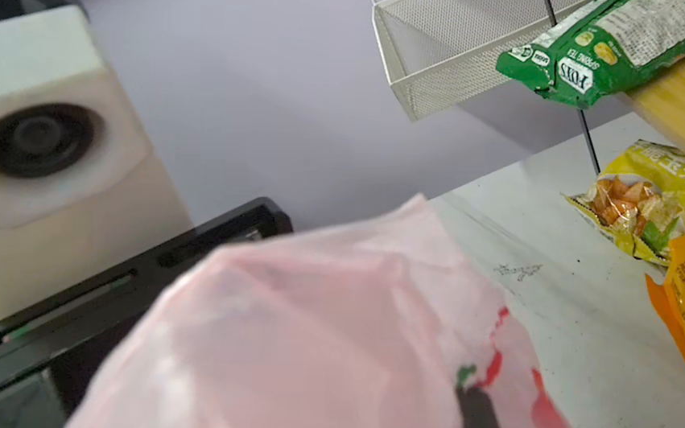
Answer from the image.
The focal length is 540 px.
(1) Which would the camera see as farther away: the surface at x=482, y=409 or the surface at x=638, y=24? Return JSON.
Solution: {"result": "surface at x=638, y=24"}
(2) Is the surface at x=436, y=14 further away from the camera than the surface at x=514, y=360? Return JSON.
Solution: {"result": true}
(3) Compare the depth of the surface at x=114, y=306 and the surface at x=242, y=149; which is closer to the camera? Return JSON.
Solution: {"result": "surface at x=114, y=306"}
(4) 30 cm — is the surface at x=51, y=372 closer than that to the camera? Return JSON.
Solution: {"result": true}
